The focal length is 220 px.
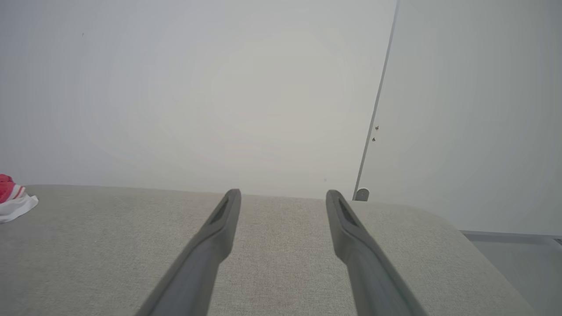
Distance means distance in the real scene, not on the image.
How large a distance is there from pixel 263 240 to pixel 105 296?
217 mm

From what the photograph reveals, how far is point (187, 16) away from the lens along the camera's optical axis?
19.67 inches

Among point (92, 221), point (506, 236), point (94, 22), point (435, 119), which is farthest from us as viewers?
point (506, 236)

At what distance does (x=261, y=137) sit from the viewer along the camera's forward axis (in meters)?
0.63

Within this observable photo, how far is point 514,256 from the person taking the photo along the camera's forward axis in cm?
82.6

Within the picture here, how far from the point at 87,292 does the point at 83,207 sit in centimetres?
23.0

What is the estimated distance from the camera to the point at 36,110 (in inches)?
23.32

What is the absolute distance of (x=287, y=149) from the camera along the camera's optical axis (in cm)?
64.5

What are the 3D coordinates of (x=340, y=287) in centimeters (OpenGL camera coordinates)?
(8.3, -17.6, -29.1)

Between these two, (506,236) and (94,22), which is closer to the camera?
(94,22)

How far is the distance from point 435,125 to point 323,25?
451 mm

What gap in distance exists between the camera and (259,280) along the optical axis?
29.3cm

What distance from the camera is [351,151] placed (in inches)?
25.54

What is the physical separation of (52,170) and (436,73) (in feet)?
3.94

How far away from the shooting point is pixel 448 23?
1.730ft

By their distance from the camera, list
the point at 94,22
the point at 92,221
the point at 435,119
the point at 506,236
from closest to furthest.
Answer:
the point at 92,221, the point at 94,22, the point at 435,119, the point at 506,236

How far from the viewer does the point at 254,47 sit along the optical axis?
0.53m

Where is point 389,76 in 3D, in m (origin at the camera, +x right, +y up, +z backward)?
(0.301, 0.221, -0.590)

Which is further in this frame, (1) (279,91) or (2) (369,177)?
(2) (369,177)

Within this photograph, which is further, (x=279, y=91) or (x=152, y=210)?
(x=279, y=91)

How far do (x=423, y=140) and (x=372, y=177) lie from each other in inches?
7.47

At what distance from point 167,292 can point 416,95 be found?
0.73 m

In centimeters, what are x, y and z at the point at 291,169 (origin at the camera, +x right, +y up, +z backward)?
(3.7, -3.9, -67.1)
